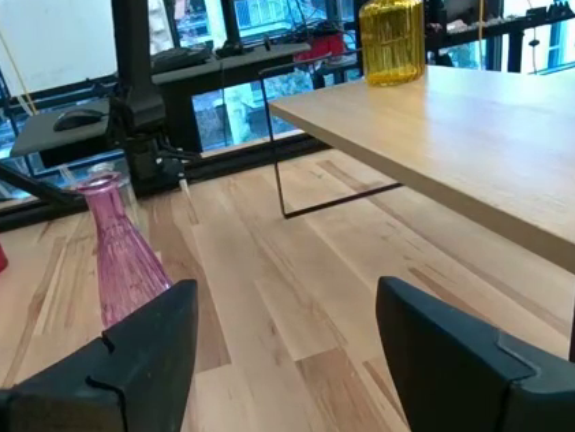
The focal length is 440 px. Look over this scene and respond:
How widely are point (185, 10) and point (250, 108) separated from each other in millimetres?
981

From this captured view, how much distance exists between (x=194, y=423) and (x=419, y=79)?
14.85 inches

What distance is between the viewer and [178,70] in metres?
1.152

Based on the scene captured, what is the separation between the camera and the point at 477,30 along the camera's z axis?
8.819 feet

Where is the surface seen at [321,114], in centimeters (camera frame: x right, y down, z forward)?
(2.9, -9.0, 39.8)

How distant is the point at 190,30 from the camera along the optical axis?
10.113 ft

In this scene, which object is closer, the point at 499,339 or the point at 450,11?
the point at 499,339

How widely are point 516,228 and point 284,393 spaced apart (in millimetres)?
194

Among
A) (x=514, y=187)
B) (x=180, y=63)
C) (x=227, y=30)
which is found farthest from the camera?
(x=227, y=30)

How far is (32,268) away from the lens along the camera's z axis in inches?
21.04

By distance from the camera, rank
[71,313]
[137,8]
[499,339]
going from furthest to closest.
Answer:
[137,8], [71,313], [499,339]

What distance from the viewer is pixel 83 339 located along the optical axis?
0.388 meters

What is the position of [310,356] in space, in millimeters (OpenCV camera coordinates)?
(17, 106, 336)

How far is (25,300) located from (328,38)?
8.921 feet

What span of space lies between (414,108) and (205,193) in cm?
40.3

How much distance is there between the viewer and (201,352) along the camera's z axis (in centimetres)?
35.5

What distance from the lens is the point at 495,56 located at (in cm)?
312.1

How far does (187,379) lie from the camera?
3.56 inches

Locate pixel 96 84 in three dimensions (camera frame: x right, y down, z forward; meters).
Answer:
(-1.325, -0.913, 2.951)

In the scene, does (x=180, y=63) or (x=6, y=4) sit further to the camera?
(x=6, y=4)

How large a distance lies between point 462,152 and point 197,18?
125.79 inches

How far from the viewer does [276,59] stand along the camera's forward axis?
1165 millimetres

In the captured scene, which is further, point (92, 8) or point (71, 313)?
point (92, 8)
